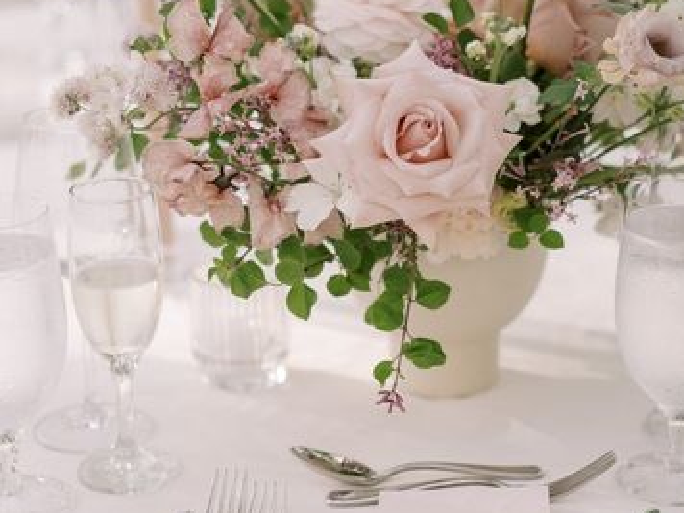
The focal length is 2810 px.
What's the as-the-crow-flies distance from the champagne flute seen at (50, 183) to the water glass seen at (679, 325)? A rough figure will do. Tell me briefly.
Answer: I get 45cm.
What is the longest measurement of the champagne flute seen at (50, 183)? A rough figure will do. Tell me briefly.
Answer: It's 22cm long.
